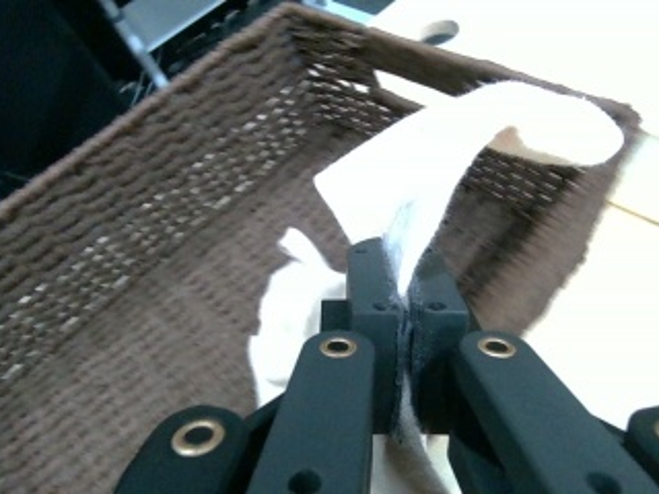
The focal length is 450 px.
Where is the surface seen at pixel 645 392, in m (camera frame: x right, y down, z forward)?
(0.174, 0.080, 0.236)

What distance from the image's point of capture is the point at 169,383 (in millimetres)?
318

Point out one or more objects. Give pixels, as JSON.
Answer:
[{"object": "sock", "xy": [460, 145]}]

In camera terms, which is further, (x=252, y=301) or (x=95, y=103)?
(x=95, y=103)

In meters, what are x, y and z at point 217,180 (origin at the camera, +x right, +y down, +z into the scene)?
(-0.095, -0.057, 0.383)

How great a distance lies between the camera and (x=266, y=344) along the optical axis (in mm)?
314

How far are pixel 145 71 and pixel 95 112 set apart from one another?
273 millimetres

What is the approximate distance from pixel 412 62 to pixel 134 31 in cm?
147.3

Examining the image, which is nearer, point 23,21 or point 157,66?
point 23,21

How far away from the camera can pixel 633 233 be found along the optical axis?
286mm

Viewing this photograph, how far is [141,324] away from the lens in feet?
1.16

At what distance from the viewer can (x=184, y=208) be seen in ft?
1.24

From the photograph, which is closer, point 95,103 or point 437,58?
point 437,58

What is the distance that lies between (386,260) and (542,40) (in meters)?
0.36

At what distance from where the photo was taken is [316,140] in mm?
413

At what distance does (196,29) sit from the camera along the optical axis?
157.1 cm

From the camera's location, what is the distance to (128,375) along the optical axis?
331 millimetres
